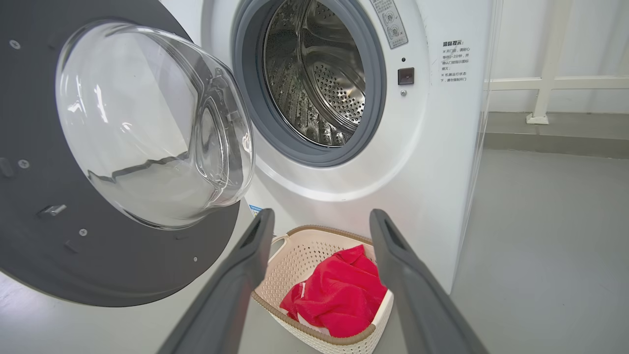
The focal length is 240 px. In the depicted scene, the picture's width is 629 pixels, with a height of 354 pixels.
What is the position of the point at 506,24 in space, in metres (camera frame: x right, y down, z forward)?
(0.718, -0.647, 0.863)

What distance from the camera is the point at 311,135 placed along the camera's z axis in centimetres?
59.4

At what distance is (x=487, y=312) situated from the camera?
496mm

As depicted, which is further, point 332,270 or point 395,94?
point 332,270

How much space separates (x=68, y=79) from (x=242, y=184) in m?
0.235

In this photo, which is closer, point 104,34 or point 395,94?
point 104,34

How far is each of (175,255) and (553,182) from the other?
1134 mm

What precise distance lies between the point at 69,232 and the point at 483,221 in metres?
0.892

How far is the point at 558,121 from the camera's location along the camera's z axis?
3.138 feet

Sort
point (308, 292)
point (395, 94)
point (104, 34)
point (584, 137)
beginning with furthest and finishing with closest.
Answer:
point (584, 137)
point (308, 292)
point (395, 94)
point (104, 34)

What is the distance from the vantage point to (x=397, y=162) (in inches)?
16.58

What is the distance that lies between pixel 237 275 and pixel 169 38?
373mm

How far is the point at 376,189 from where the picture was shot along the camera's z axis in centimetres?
46.3

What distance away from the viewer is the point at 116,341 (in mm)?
617

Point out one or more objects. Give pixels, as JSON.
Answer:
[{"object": "drum", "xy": [320, 88]}]

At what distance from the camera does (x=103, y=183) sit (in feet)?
0.805

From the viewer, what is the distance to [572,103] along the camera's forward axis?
3.047 ft

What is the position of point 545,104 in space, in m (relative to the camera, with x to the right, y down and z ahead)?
(0.931, -0.373, 0.933)
